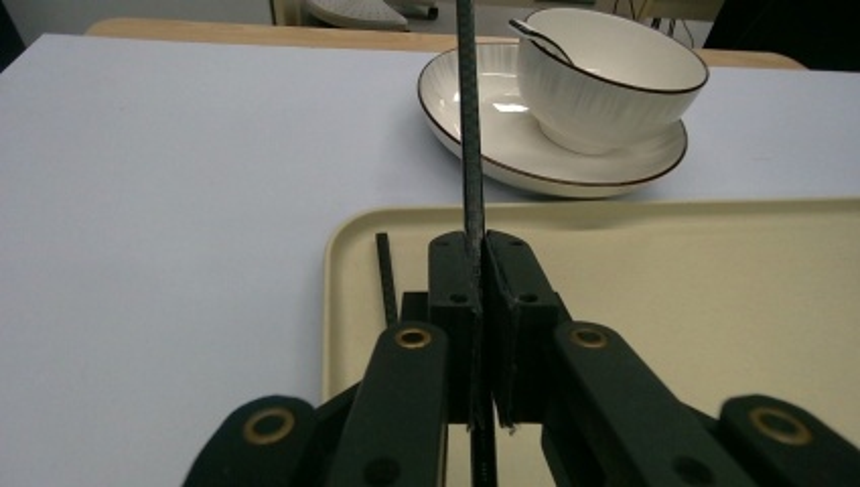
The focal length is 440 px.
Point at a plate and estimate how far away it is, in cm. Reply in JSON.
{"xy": [625, 169], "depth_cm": 28.2}
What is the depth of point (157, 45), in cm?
35.2
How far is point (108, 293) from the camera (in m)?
0.190
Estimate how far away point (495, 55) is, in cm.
34.8
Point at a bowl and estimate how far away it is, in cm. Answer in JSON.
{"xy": [605, 104], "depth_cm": 23.9}
